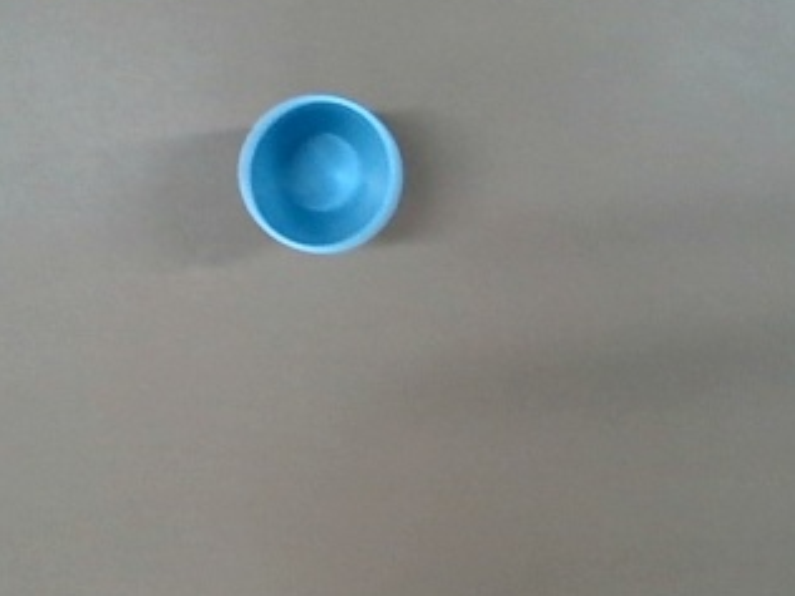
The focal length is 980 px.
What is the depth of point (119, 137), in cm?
58.6
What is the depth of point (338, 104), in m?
0.491
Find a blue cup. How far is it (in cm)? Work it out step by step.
Position in the image: (320, 162)
Opposite edges: (240, 174), (403, 174)
Apparent size = 403 - 240 = 163 px
Physical size: about 8.5 cm
Distance = focal length * physical size / apparent size = 980 * 8.5 / 163 = 51.1 cm
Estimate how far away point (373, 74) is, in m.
0.581
